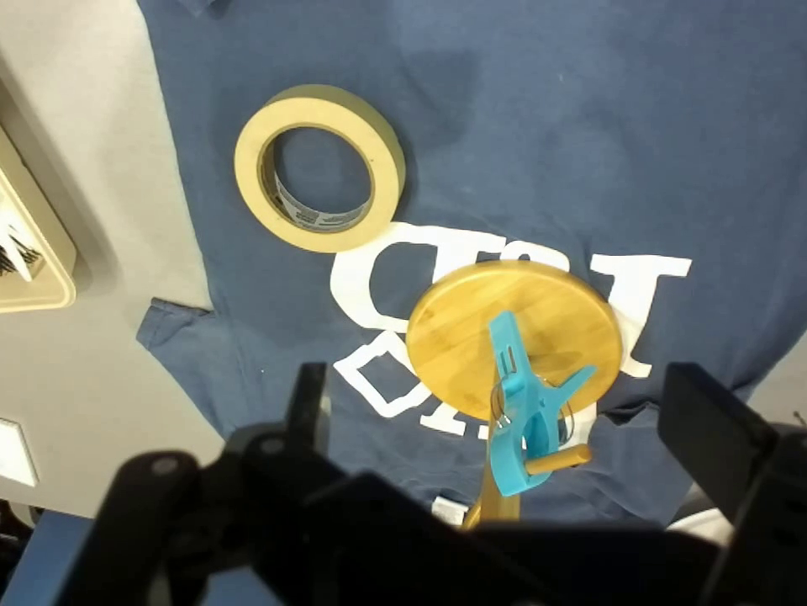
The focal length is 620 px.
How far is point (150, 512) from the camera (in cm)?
9.7
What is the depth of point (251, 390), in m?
0.60
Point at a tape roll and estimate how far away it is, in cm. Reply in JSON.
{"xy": [315, 106], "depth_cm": 36.9}
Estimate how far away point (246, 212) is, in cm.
46.9
